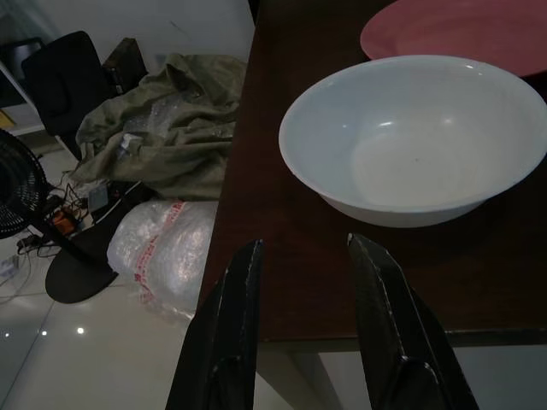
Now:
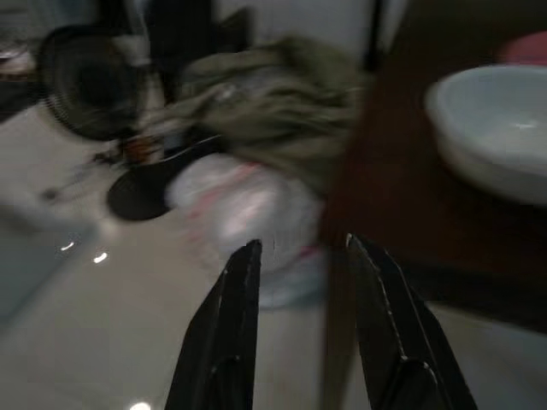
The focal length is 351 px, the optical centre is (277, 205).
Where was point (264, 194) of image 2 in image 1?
[200, 232]
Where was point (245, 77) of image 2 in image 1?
[142, 117]
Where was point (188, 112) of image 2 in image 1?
[92, 175]
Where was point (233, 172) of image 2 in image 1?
[165, 218]
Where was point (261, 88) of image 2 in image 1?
[161, 123]
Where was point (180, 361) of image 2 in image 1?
on the gripper
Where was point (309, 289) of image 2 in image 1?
hidden
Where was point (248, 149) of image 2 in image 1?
[170, 189]
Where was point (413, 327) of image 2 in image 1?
on the gripper
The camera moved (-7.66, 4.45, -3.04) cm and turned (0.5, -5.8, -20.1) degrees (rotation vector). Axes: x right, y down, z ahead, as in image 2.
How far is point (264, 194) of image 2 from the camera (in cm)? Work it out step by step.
Match in image 1: (200, 232)
Lens distortion: small
Corrected for the turn = (200, 232) rotated by (-0.5, 5.8, 20.1) degrees = (231, 213)
Shift in x = 231 - 264 = -33 px
Pixels from centre = 231 - 277 = -46 px
Depth = (focal length * move right - pixels from centre * move ahead) / shift = (351 * (-7.66) - (-46) * (-3.04)) / (-33) = (-2688.66 - 139.84) / (-33) = -2828.5 / (-33) = 85.7 cm
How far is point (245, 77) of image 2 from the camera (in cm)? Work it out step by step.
Match in image 1: (142, 117)
Lens distortion: small
Corrected for the turn = (142, 117) rotated by (-0.5, 5.8, 20.1) degrees = (217, 89)
Shift in x = 217 - 245 = -28 px
Pixels from centre = 217 - 277 = -60 px
Depth = (focal length * move right - pixels from centre * move ahead) / shift = (351 * (-7.66) - (-60) * (-3.04)) / (-28) = (-2688.66 - 182.4) / (-28) = -2871.06 / (-28) = 102.5 cm
